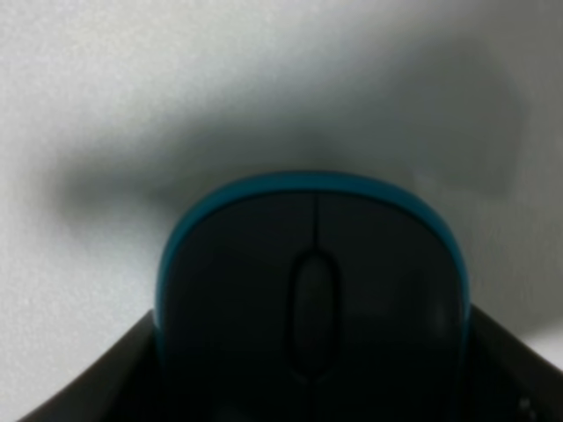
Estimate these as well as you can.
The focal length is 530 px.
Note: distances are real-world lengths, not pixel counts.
Next, the distance between the point at 86,190 and the point at 17,16.
=> 3.7 centimetres
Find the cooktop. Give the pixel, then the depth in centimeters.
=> no cooktop in this image
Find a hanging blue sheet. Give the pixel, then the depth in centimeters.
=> no hanging blue sheet visible
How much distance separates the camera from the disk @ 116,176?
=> no disk in this image
Give the pixel coordinates of the mouse.
=> 312,291
